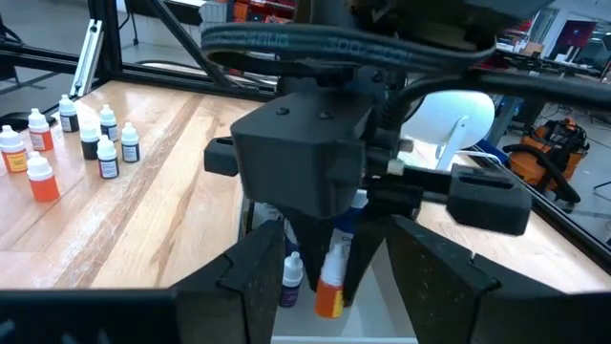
[request] Is pixel [68, 197] more than 15 cm from where the picture was taken?
[reply] yes
[request] What is the Euclidean distance between pixel [25, 32] and pixel [110, 161]? (Unit: cm)
[reply] 364.4
[request] What's the z-distance of pixel [217, 96] from the camera? (Unit: cm)
[reply] 64.7
[request] what depth is pixel [342, 267] at
(Unit: cm)
[reply] 19.1
[request] Seen from the camera, which is farther off, pixel [110, 161] or pixel [25, 32]?
[reply] pixel [25, 32]
[request] please estimate depth for pixel [394, 265]
(Unit: cm)
[reply] 9.9
[request] Checking: how far is pixel [128, 32] from my camera right now? (Unit: cm)
[reply] 371.2
[request] What is the direct line distance between pixel [342, 267] and pixel [128, 32]? (Unit: cm)
[reply] 450.6
